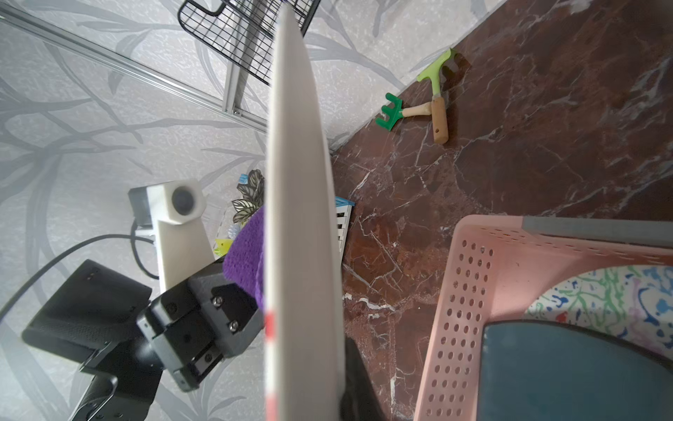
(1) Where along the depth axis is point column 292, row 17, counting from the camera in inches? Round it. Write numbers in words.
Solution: Three inches
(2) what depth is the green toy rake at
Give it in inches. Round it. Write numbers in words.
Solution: Twenty-two inches
